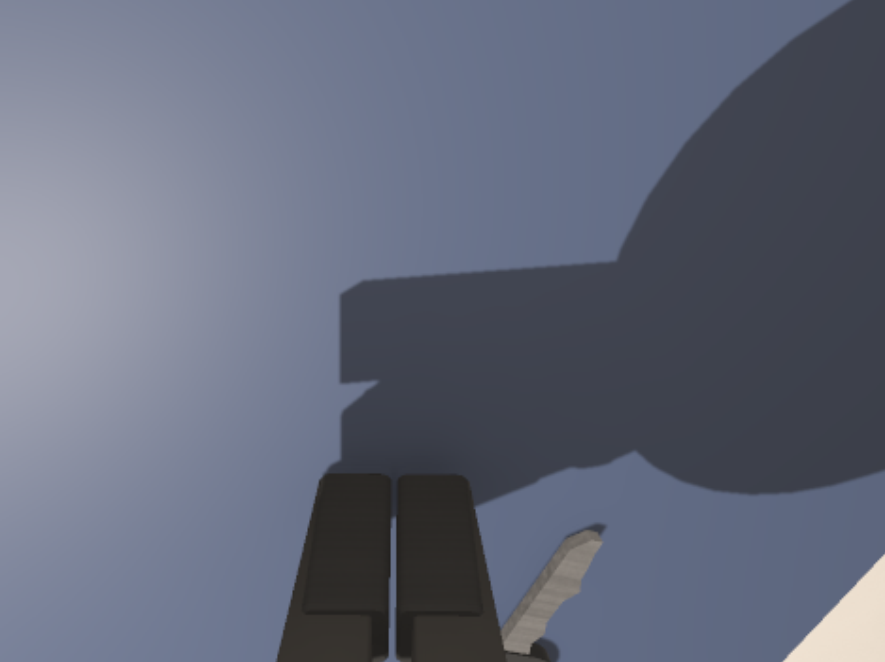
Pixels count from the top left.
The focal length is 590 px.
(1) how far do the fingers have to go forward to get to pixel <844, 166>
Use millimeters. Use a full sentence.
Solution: To be level with pixel <844, 166>, the gripper must still advance 13 mm.
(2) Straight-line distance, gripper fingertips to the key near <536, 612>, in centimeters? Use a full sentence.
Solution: The gap between the jaw tips and the key near <536, 612> is about 3.9 cm.
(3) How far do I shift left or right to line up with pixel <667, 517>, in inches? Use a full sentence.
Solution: Lining my fingers up with pixel <667, 517> takes a sideways move of 1.9 in right.
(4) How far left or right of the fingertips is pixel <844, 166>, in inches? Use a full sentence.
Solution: Taken left-right from the claw, pixel <844, 166> is located 2.3 in right.
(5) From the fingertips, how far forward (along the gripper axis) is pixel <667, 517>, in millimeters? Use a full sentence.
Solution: Counting only the direction the gripper points, pixel <667, 517> is ahead of the jaw tips by 7 mm.
